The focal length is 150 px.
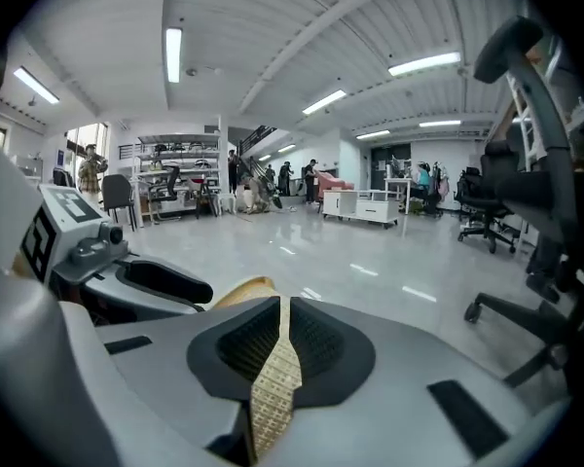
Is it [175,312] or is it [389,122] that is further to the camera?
[389,122]

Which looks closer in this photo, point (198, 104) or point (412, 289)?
point (412, 289)

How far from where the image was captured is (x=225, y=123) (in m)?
3.116

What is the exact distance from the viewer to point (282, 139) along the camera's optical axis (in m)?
5.172

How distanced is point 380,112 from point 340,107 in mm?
1367

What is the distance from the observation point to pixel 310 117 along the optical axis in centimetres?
373.3

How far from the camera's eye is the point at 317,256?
2.988 ft

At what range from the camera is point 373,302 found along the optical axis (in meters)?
0.484

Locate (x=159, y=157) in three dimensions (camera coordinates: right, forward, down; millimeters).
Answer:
(-2844, 2236, -1619)

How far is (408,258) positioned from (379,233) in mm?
643

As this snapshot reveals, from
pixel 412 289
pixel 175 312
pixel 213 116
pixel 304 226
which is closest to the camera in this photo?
pixel 175 312

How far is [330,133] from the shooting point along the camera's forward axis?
4.626m

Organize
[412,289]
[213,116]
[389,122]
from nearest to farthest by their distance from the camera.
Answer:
[412,289] < [213,116] < [389,122]

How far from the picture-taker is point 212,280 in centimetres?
62.8

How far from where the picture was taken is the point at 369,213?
64.44 inches

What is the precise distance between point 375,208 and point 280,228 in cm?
112.7

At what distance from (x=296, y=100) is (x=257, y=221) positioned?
11.337ft

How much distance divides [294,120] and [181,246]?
16.458 feet

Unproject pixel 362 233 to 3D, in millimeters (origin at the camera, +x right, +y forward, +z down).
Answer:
(701, 1385, 8)

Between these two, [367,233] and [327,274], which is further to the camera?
[367,233]

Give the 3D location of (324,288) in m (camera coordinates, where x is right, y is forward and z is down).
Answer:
(0.137, 0.590, 0.231)

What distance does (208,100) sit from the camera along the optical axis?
8.453 ft

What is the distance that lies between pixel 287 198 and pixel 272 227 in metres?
3.482
